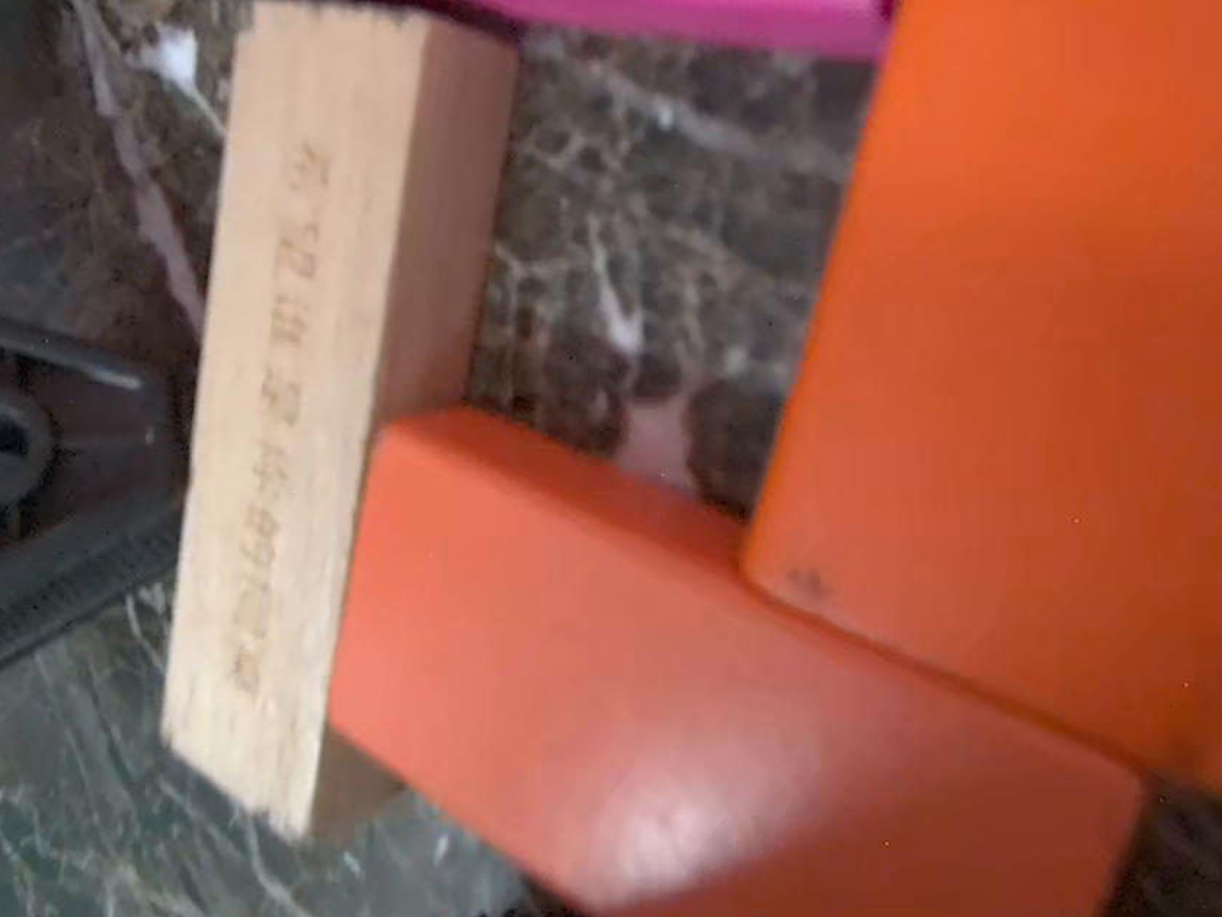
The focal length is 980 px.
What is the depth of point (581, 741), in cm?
7.6
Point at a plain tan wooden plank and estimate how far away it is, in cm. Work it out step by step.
Pixel: (373, 96)
Edges: (280, 828), (382, 9)
Apparent size = √((382 - 280)² + (828 - 9)²) = 825 px
Physical size ≈ 7.4 cm
Distance from the camera = focal length × physical size / apparent size = 980 × 7.4 / 825 = 8.8 cm
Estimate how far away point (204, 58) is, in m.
0.121
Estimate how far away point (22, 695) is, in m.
0.157
